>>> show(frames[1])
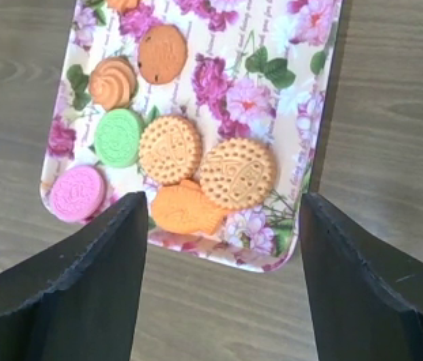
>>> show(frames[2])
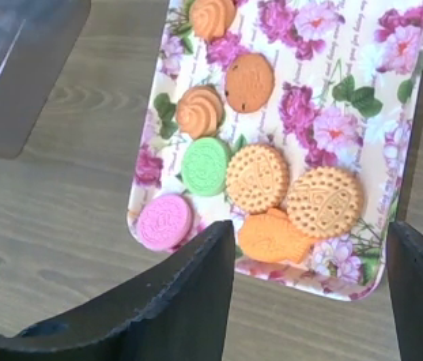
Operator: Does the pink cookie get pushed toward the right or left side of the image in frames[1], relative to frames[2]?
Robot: left
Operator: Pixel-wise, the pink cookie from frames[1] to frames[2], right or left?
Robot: right
